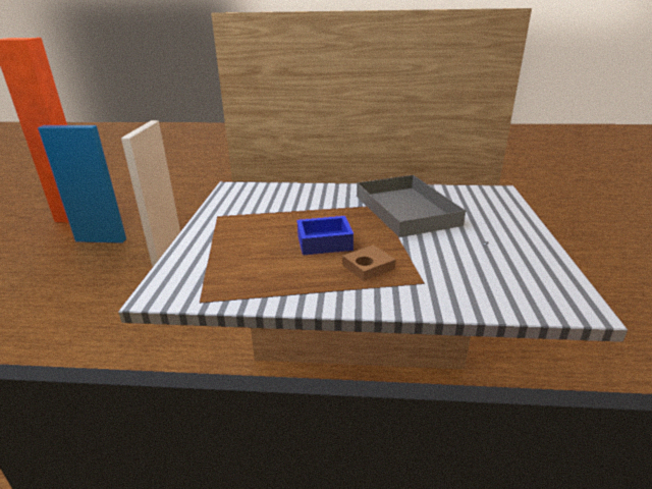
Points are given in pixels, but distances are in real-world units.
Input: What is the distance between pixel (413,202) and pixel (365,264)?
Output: 13.4 in
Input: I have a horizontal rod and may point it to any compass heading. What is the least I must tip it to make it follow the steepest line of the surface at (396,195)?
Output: 2°
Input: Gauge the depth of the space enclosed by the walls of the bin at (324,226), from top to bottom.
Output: 1.2 in
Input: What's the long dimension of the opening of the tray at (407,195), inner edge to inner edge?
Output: 9.6 in
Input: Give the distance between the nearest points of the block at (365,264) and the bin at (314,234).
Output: 1.4 in
